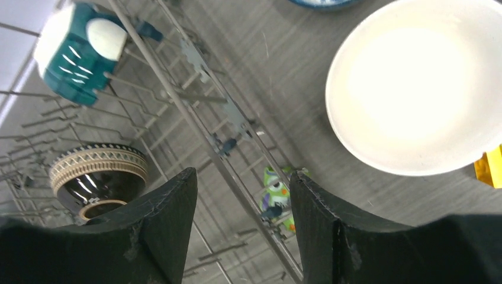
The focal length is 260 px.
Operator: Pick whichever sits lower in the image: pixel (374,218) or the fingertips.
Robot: pixel (374,218)
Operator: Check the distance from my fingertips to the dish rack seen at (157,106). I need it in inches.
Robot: roughly 10.4 inches
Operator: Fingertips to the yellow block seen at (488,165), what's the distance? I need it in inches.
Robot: roughly 7.9 inches
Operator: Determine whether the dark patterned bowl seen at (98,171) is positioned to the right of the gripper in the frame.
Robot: no
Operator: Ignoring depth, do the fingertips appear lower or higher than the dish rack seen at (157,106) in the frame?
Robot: lower
